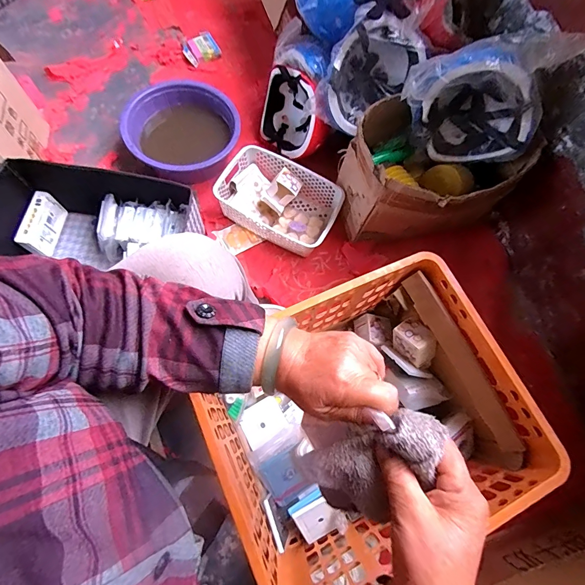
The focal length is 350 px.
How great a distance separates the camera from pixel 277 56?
2.946 feet

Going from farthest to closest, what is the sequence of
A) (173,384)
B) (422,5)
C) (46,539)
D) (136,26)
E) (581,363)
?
(136,26) > (581,363) > (422,5) > (173,384) > (46,539)

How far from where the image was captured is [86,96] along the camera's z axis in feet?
3.453

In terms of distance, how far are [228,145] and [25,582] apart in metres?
0.909

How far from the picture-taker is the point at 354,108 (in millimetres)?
836

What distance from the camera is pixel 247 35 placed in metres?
1.171

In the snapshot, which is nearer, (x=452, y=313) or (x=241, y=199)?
(x=452, y=313)

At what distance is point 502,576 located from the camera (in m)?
0.579

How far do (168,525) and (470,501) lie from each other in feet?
0.762

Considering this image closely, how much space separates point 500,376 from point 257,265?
1.889 feet

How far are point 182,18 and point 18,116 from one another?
2.237 ft

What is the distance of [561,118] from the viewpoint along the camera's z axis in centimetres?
69.4

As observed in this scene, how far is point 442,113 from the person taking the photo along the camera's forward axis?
2.424 feet

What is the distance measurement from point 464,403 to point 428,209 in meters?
0.389

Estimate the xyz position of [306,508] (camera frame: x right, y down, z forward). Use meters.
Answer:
(0.026, 0.396, 0.644)

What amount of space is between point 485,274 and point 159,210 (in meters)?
0.832

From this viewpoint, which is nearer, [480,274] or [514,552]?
[514,552]

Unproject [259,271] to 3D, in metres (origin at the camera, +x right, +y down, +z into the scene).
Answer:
(-0.083, -0.054, 0.889)

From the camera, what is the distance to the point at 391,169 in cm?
77.5

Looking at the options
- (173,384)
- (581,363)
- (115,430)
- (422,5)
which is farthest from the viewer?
(581,363)

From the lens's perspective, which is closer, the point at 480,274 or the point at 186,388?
the point at 186,388

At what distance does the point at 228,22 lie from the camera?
3.941 ft

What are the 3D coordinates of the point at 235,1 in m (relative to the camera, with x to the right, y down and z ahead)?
(-0.197, -1.008, 1.214)
